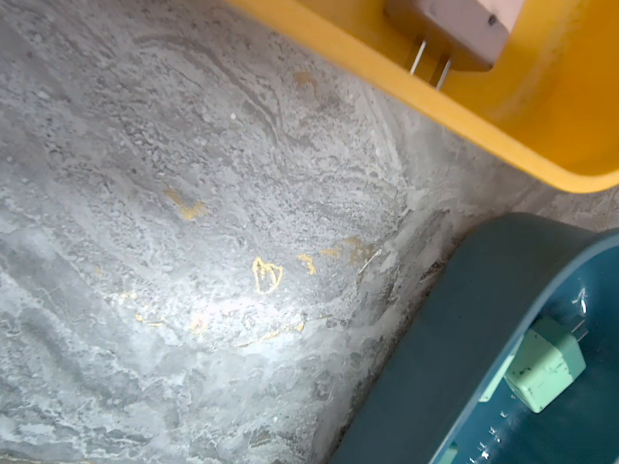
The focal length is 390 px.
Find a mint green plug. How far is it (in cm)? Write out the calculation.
Pixel: (549, 362)
Edges: (514, 392), (570, 334)
Apparent size = sqrt((570 - 514)**2 + (392 - 334)**2) = 81 px
Actual size ~ 4.7 cm
Distance = focal length * actual size / apparent size = 390 * 4.7 / 81 = 22.6 cm
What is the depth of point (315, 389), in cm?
20.5
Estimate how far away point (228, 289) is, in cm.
16.4
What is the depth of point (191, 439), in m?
0.185
